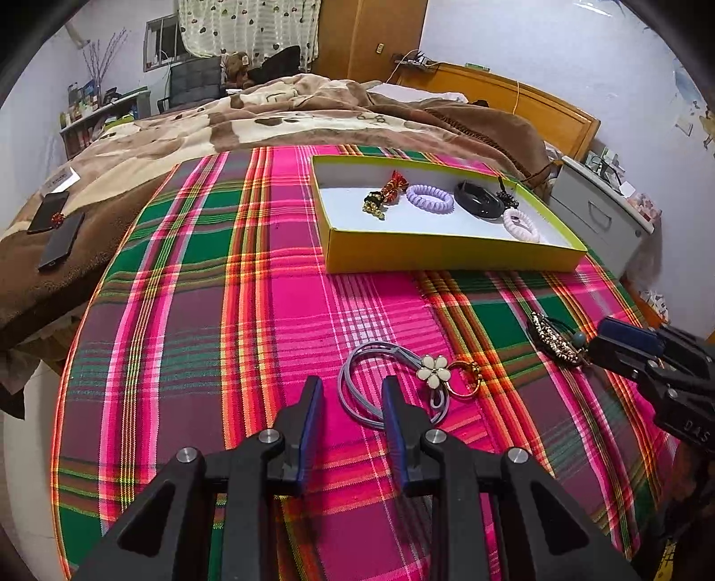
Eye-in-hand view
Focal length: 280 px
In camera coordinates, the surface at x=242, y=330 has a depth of 14.3 centimeters.
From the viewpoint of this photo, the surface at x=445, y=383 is 13.7 centimeters away.
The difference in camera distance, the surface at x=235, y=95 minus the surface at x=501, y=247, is 65.2 centimeters.
